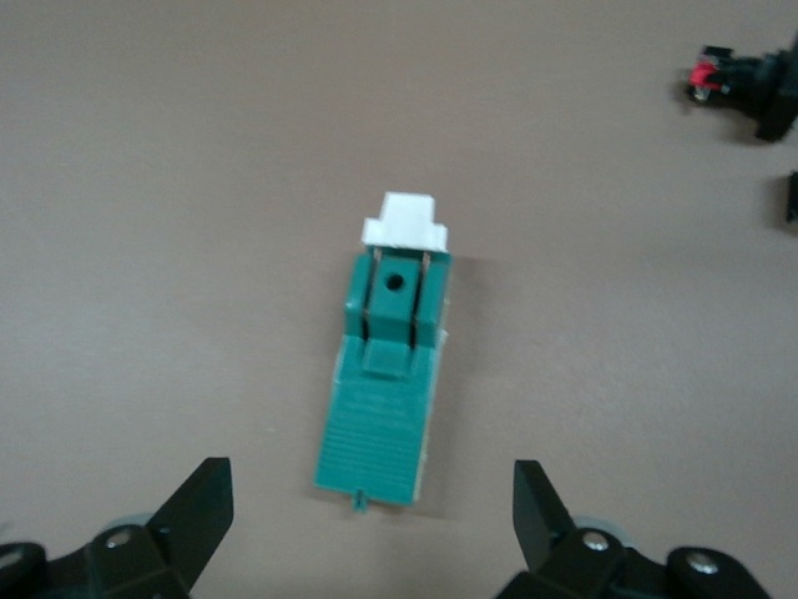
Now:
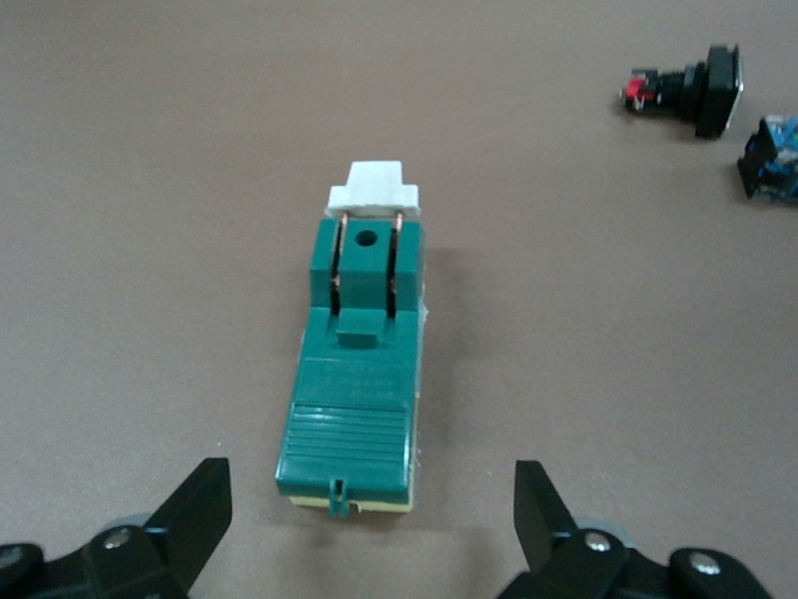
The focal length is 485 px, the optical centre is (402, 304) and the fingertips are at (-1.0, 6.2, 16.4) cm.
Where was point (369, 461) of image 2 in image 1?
[385, 479]
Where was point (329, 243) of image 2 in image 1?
[363, 277]
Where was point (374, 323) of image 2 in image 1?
[397, 356]
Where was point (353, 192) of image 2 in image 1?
[386, 230]
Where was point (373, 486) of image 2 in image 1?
[387, 498]
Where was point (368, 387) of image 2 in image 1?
[388, 416]
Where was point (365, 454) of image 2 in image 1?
[382, 474]
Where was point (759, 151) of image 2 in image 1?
out of view
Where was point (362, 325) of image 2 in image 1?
[387, 355]
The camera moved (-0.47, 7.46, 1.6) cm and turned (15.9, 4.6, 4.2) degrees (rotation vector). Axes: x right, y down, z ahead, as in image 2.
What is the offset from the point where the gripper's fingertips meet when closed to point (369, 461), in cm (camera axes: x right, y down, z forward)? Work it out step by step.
Same point in image 1: (385, 479)
Lens distortion: small
Corrected for the turn = (385, 479) rotated by (-15.9, -4.6, -4.2) degrees = (360, 657)
Shift in y = 657 - 461 = 196 px
Pixels from centre = 657 - 304 = 353 px
Depth = (focal length * move down - pixels from centre * move ahead) / shift = (485 * 7.46 - 353 * 1.6) / 196 = (3618.1 - 564.8) / 196 = 3053.3 / 196 = 15.6 cm
Right of the camera = (x - centre x) * depth / focal length = (369 - 402) * 15.6 / 485 = -1.1 cm
Down from the camera = (y - centre y) * depth / focal length = (461 - 304) * 15.6 / 485 = 5.0 cm
From the fingertips = (right, down, depth) - fingertips = (-1.1, 5.0, 15.6) - (-1.0, 6.2, 16.4) = (-0.1, -1.2, -0.8) cm
Would closing now pinch that exact spot? maybe
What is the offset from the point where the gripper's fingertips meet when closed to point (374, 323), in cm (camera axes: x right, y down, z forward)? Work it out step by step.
Same point in image 1: (397, 356)
Lens distortion: small
Corrected for the turn = (397, 356) rotated by (-15.9, -4.6, -4.2) degrees = (365, 502)
Shift in y = 502 - 323 = 179 px
Pixels from centre = 502 - 304 = 198 px
Depth = (focal length * move down - pixels from centre * move ahead) / shift = (485 * 7.46 - 198 * 1.6) / 179 = (3618.1 - 316.8) / 179 = 3301.3 / 179 = 18.4 cm
Right of the camera = (x - centre x) * depth / focal length = (374 - 402) * 18.4 / 485 = -1.1 cm
Down from the camera = (y - centre y) * depth / focal length = (323 - 304) * 18.4 / 485 = 0.7 cm
From the fingertips = (right, down, depth) - fingertips = (-1.1, 0.7, 18.4) - (-1.0, 6.2, 16.4) = (-0.1, -5.5, 2.0) cm
Would closing now pinch that exact spot? no
